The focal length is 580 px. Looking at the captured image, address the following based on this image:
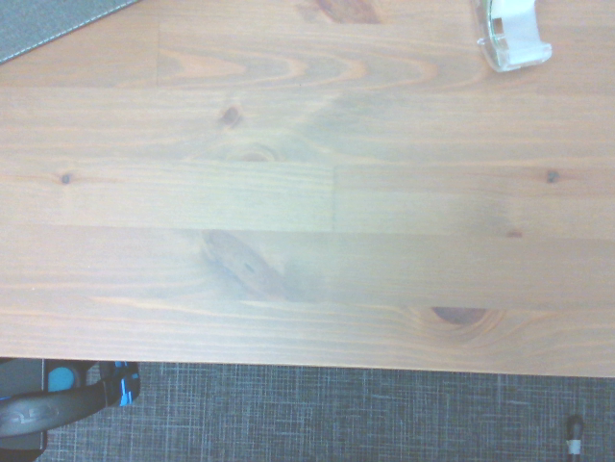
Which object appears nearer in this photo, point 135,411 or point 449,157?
point 449,157

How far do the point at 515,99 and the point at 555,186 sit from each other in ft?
0.196

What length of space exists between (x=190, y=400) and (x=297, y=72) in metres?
0.800

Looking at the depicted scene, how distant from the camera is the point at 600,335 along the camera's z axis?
360 mm

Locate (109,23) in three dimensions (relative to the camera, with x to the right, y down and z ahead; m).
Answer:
(-0.129, -0.130, 0.380)

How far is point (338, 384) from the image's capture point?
102.9cm

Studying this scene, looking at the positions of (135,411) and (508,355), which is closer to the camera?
(508,355)

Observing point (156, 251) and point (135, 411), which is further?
point (135, 411)

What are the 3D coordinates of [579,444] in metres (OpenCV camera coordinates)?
(0.460, 0.371, 0.998)

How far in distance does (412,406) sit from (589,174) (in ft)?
2.445

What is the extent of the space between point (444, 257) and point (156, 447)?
83.7cm

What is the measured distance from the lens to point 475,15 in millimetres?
377

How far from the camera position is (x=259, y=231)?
36.9cm

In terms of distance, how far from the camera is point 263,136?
1.222 ft

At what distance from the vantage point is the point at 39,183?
0.376 m

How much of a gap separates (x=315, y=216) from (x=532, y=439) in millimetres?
837

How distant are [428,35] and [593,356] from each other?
22.5 centimetres

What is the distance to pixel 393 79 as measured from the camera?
0.373 m

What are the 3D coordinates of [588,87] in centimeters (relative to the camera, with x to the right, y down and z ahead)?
(17.5, -8.7, 36.9)

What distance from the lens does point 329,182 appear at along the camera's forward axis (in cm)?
37.0

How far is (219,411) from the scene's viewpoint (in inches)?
40.56
